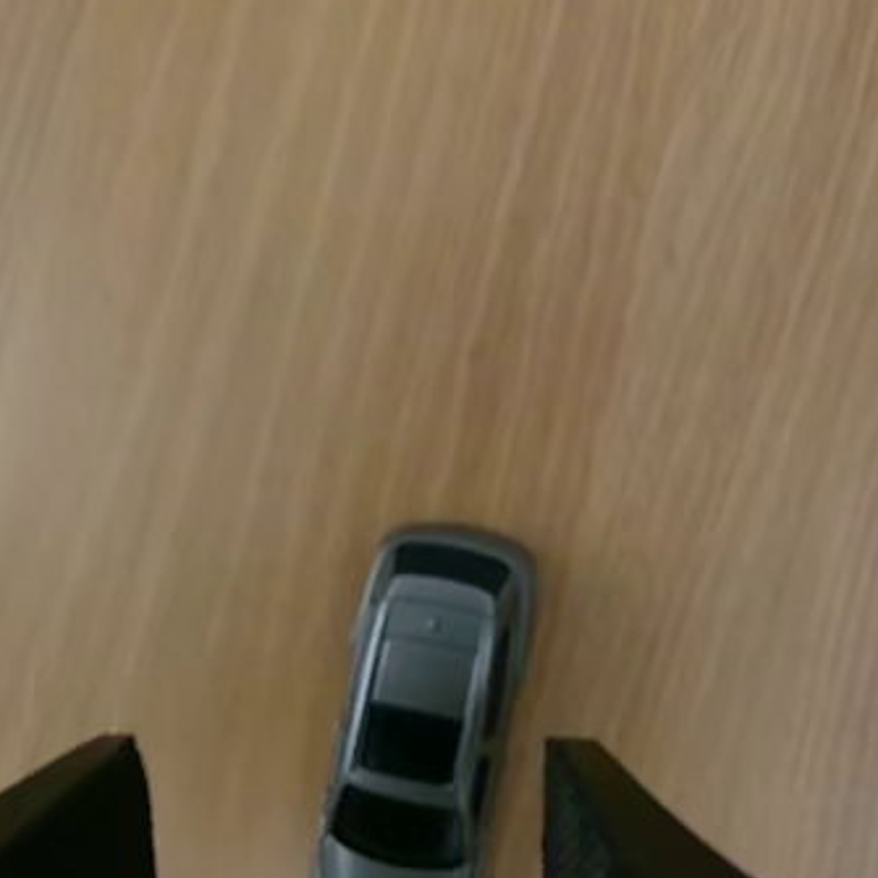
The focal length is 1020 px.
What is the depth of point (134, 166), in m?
0.176
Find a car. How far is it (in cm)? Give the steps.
Position in the image: (444, 622)
Edges: (339, 728), (498, 760)
Size in pixels = sqrt((498 - 339)^2 + (760 - 728)^2) = 162 px
Real size: about 2.4 cm
Depth = focal length * real size / size in pixels = 1020 * 2.4 / 162 = 15.1 cm
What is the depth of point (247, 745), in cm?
17.0
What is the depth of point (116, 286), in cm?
17.5
